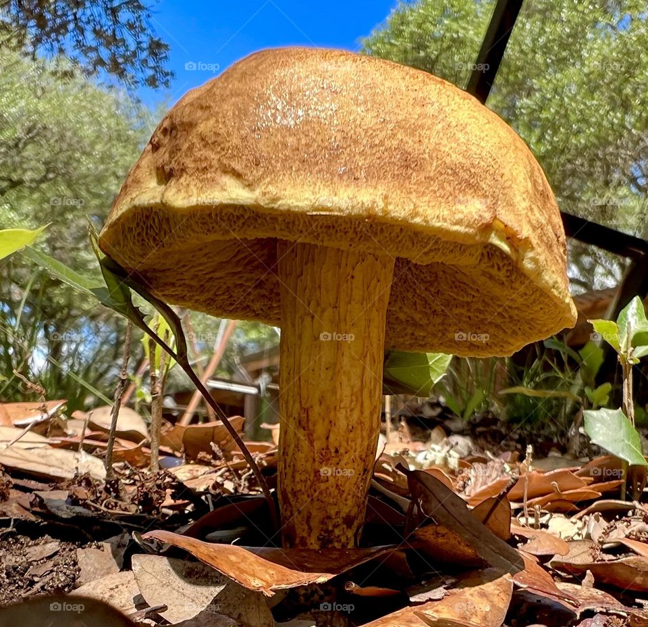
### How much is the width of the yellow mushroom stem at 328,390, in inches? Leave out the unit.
1.0

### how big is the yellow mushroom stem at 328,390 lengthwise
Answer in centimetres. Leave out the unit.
7.5

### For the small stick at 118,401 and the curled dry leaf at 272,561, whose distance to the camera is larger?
small stick

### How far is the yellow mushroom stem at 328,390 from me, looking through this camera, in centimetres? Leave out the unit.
21.4

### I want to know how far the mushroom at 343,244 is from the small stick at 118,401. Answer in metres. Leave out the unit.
0.100

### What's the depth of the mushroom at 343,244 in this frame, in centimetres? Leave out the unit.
19.7

